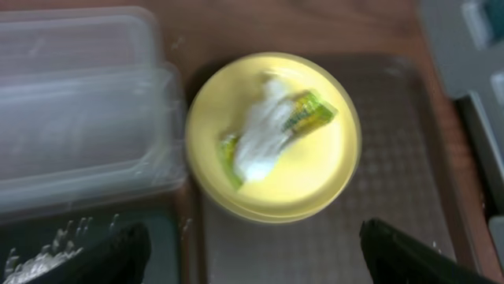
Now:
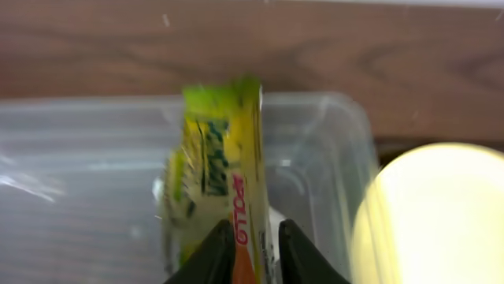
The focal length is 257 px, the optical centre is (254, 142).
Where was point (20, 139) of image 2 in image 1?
out of view
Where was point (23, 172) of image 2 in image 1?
out of view
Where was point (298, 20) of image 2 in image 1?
out of view
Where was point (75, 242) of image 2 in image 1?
out of view
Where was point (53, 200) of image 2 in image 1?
out of view
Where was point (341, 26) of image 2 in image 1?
out of view
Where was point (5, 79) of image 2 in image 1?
out of view
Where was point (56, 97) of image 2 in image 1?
out of view
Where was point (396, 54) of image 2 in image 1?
out of view
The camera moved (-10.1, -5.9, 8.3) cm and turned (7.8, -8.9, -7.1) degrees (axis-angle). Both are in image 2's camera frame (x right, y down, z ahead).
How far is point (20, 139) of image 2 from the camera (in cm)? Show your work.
In image 1: out of view, so can't triangulate
Estimated depth ≈ 23.1 cm
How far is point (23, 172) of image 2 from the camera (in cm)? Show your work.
In image 1: out of view, so can't triangulate
Estimated depth ≈ 23.4 cm
